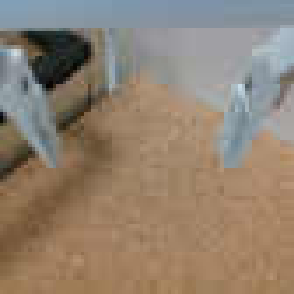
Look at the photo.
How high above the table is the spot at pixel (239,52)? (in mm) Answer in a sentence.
It's 74 millimetres up.

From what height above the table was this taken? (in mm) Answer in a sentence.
The camera is at 353 millimetres.

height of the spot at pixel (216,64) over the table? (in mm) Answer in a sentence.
It's 50 millimetres up.

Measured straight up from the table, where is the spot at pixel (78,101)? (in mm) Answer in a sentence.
It's 18 millimetres up.

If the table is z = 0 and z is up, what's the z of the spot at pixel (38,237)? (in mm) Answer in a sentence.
Its height is 0 millimetres.

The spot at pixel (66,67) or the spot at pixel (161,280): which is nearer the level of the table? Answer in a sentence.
It's the spot at pixel (161,280).

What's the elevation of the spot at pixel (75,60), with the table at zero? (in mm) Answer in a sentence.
It's 145 millimetres up.

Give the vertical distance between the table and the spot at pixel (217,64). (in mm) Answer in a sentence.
It's 50 millimetres up.

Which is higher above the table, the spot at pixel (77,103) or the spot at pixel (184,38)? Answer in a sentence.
It's the spot at pixel (184,38).

